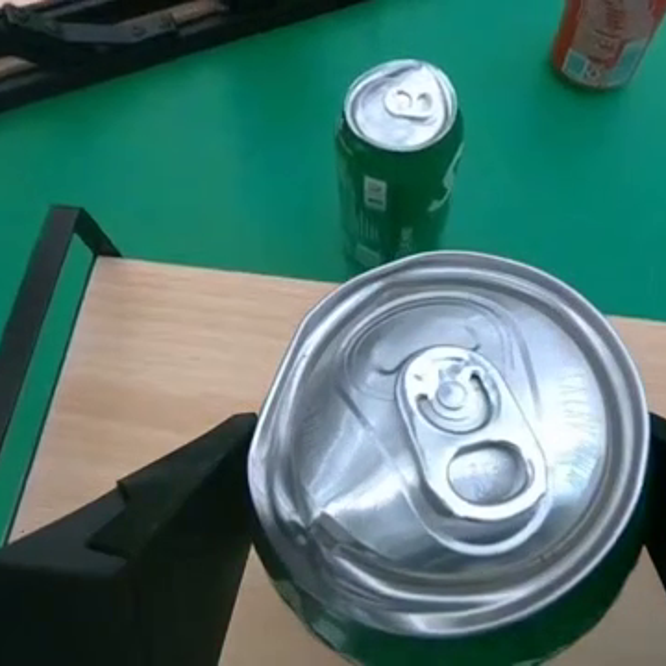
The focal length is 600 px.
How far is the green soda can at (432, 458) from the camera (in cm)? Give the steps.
Physical size: about 5.7 cm
Opposite edges: (248, 458), (648, 458)
Apparent size = 648 - 248 = 400 px
Depth = focal length * physical size / apparent size = 600 * 5.7 / 400 = 8.6 cm
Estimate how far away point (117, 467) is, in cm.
20.4
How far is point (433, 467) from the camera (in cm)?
8.1
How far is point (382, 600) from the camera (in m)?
0.076
